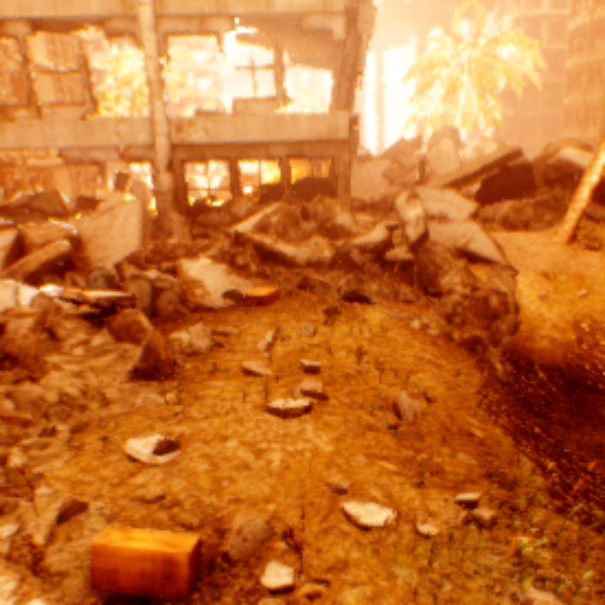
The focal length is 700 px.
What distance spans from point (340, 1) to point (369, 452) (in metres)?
15.3

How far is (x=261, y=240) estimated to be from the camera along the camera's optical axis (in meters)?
14.1

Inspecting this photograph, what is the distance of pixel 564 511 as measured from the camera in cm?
762

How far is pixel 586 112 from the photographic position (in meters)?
63.1

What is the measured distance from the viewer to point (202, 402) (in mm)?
8421

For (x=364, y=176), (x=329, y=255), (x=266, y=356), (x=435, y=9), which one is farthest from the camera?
(x=435, y=9)

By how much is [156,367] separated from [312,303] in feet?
14.5

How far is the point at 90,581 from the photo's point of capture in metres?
5.15

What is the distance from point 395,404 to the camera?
8573 mm

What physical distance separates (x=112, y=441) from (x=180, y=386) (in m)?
1.44

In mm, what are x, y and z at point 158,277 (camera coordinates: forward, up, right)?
(12492, 296, -2384)

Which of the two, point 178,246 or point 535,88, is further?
point 535,88

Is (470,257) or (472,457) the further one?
(470,257)

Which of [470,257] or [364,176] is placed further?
[364,176]

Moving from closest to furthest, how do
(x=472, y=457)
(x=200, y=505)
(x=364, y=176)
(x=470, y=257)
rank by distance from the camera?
(x=200, y=505) → (x=472, y=457) → (x=470, y=257) → (x=364, y=176)

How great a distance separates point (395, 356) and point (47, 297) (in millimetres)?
5939

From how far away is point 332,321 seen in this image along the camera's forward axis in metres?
11.5

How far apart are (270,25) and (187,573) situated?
21108mm

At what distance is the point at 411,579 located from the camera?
509cm

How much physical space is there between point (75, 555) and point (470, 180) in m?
16.9

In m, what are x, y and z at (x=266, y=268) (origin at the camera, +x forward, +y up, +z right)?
(14.02, 0.52, -0.64)

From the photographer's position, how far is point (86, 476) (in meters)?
7.02

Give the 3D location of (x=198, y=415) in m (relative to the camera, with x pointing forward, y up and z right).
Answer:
(8.04, -1.34, -1.17)
